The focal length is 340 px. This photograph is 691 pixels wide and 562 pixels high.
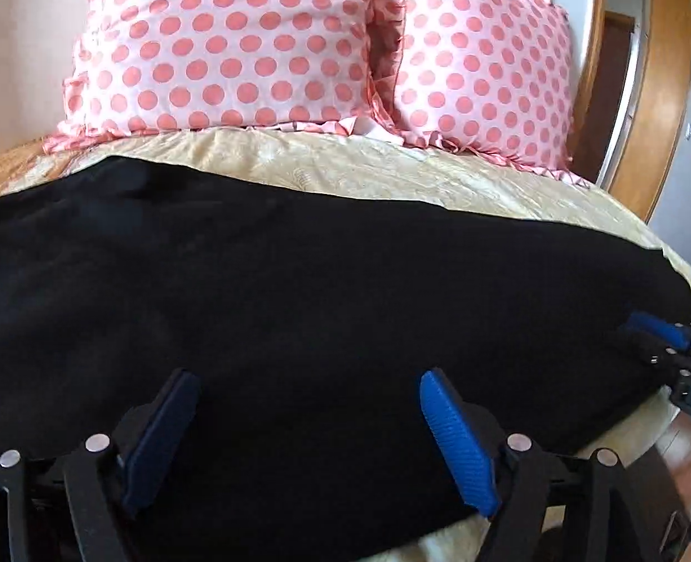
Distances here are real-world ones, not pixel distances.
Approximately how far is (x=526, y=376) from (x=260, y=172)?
259 mm

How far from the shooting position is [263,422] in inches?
4.19

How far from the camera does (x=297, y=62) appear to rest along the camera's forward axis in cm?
38.0

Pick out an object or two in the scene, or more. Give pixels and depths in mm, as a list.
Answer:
- bed (366, 168): 340 mm
- pants (255, 285): 163 mm

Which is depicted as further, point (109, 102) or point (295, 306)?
point (109, 102)

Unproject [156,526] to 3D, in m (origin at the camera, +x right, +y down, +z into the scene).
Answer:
(-0.053, 0.072, 0.069)

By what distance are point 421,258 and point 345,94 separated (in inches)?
13.03

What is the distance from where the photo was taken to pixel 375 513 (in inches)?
3.43

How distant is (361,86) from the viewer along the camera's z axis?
0.44 meters

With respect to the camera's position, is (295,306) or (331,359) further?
(295,306)

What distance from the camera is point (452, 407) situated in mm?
92

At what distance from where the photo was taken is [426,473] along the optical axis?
10.0cm

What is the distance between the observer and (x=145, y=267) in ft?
0.51

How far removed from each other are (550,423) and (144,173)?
0.28 m

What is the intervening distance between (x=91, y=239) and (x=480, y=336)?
218mm

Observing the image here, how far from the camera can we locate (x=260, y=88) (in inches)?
14.93

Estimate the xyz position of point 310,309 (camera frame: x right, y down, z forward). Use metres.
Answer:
(-0.016, 0.013, 0.157)

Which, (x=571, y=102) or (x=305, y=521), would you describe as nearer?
(x=305, y=521)
